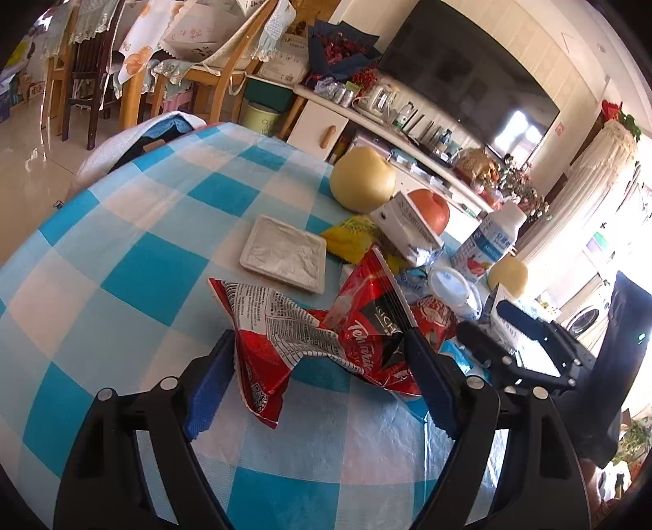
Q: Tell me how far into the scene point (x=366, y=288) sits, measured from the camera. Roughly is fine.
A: It's roughly 12 cm from the lens.
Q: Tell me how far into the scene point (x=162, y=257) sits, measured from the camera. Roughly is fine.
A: It's roughly 14 cm from the lens.
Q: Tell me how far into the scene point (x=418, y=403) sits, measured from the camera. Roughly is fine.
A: It's roughly 15 cm from the lens.
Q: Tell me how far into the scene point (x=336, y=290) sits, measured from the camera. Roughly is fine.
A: It's roughly 20 cm from the lens.
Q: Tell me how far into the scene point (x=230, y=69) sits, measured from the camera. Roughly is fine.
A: It's roughly 85 cm from the lens.
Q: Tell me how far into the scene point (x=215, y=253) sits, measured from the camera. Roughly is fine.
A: It's roughly 16 cm from the lens.
